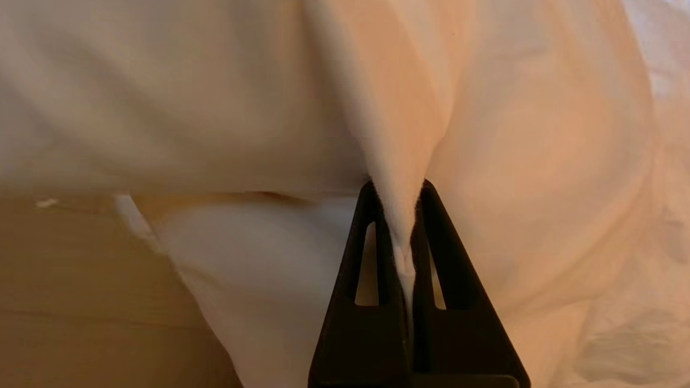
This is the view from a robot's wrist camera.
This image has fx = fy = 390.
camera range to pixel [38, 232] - 768 mm
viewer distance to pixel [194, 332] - 826 mm
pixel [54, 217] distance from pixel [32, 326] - 206 mm
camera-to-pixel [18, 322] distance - 736 mm
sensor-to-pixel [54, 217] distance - 781 mm
